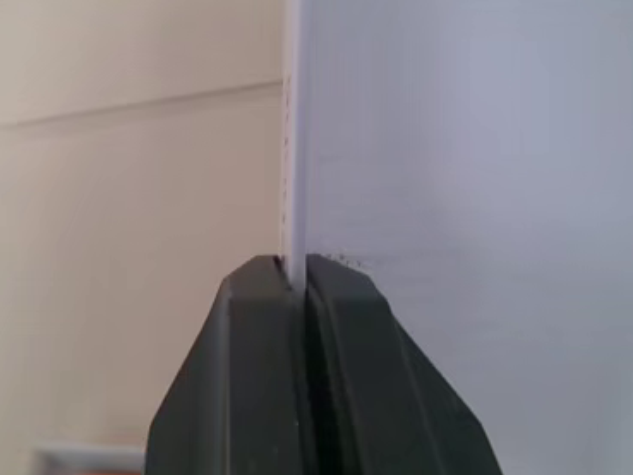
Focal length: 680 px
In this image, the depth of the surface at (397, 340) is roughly 7.2 centimeters.
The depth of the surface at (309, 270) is 8.4 centimeters.
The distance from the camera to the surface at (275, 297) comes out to 7.8 centimeters.
